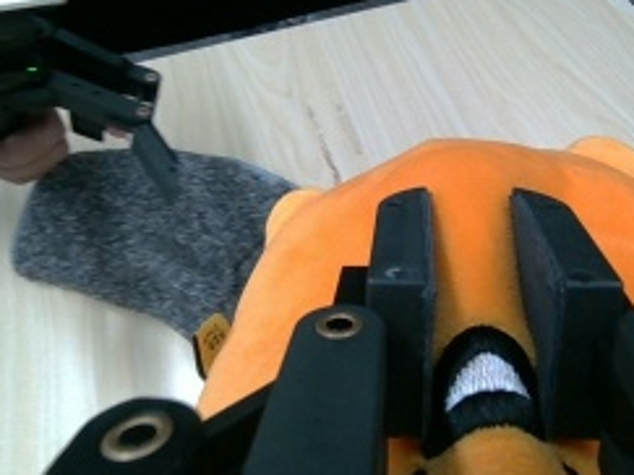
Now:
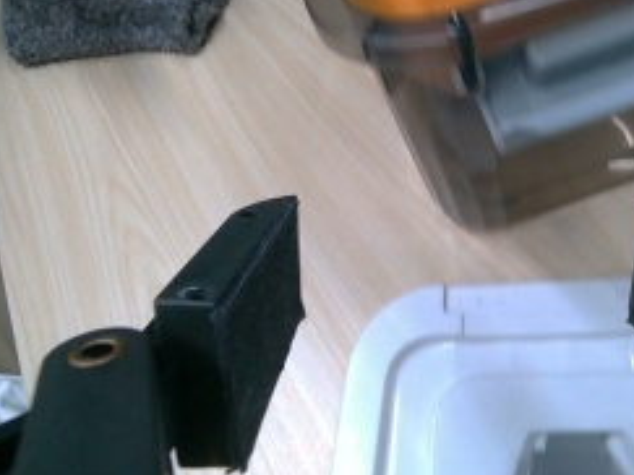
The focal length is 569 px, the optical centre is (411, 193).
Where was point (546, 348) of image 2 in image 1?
out of view
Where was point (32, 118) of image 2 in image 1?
[17, 367]
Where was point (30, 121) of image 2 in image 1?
[13, 369]
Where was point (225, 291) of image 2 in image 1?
on the gripper
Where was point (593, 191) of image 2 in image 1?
out of view
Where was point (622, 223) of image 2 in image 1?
out of view
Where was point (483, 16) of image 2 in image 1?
out of view
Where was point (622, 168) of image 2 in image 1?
out of view
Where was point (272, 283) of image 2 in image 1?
on the gripper
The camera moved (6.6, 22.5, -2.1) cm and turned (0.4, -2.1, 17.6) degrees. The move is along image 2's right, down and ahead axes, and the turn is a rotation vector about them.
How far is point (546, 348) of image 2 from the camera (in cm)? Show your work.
In image 1: out of view, so can't triangulate
Depth ~ 20.8 cm
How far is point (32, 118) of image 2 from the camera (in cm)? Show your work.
In image 1: (17, 367)
Lens distortion: small
Corrected for the turn = (17, 367) rotated by (-0.4, 2.1, -17.6) degrees = (115, 473)
Disparity in y = 473 - 118 = 355 px
Pixels from centre = 473 - 193 = 280 px
Depth = (focal length * move down - pixels from centre * move ahead) / disparity = (569 * 22.5 - 280 * (-2.1)) / 355 = (12802.5 - (-588)) / 355 = 13390.5 / 355 = 37.7 cm
